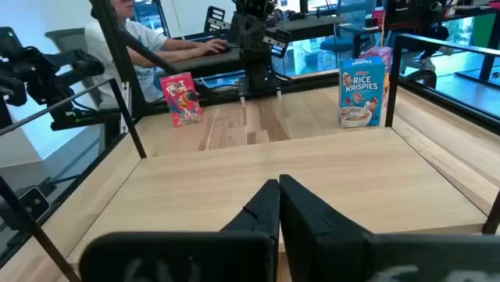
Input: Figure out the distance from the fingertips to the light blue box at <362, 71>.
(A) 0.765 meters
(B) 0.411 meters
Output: B
